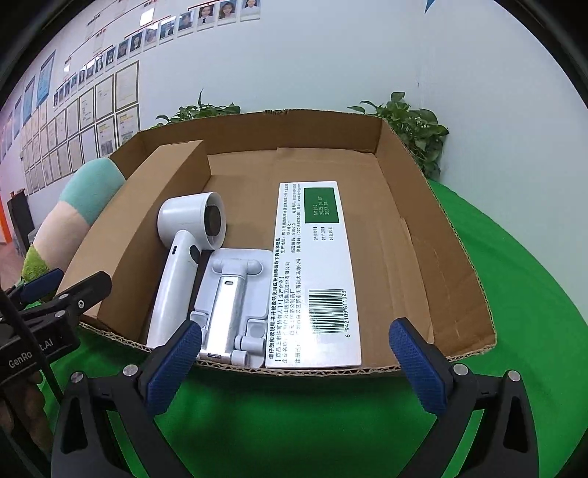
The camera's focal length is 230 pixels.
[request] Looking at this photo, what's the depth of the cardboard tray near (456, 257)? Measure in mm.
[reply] Around 168 millimetres.
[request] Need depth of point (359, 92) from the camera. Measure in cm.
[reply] Around 79.9 centimetres.
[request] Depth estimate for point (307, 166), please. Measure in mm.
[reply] Around 333 millimetres.
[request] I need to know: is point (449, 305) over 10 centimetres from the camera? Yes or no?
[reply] Yes.
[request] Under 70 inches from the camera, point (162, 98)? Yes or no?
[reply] Yes.
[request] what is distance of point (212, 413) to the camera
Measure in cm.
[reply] Around 14.5 centimetres.
